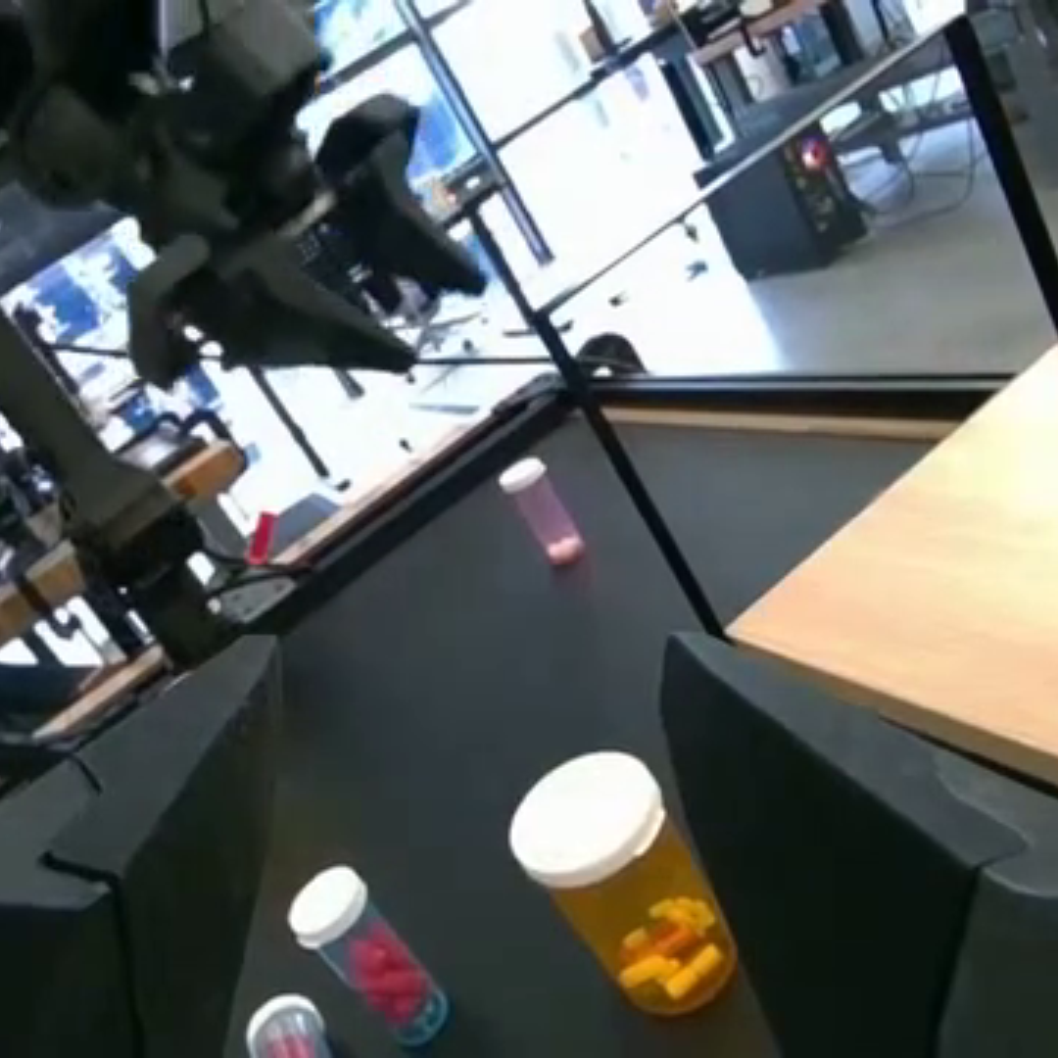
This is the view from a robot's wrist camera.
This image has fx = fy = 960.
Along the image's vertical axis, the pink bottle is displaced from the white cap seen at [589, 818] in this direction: up.
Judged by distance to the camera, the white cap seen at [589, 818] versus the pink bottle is closer.
